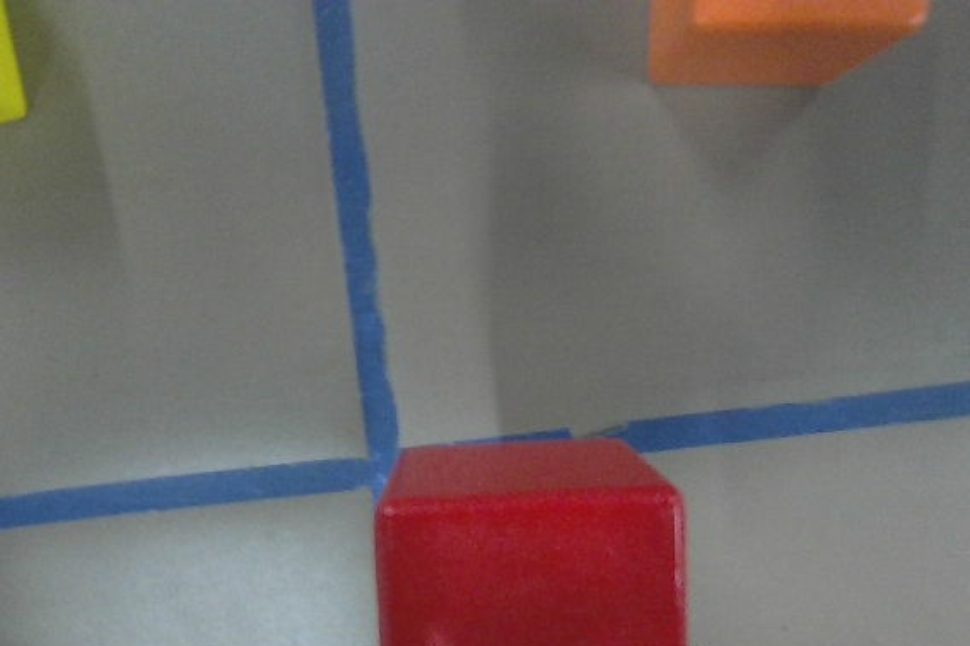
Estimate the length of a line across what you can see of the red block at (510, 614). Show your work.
Physical size ≈ 4.9 cm
Endpoints: (380, 620), (684, 607)
Size in pixels = √((684 - 380)² + (620 - 607)²) = 304 px
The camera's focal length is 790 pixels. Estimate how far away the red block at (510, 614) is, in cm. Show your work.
Distance from the camera = focal length × physical size / size in pixels = 790 × 4.9 / 304 = 12.7 cm
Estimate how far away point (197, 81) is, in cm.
21.6
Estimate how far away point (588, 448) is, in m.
0.162
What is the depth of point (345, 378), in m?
0.229
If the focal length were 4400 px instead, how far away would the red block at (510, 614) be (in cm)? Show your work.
Distance from the camera = focal length × physical size / size in pixels = 4400 × 4.9 / 304 = 70.9 cm
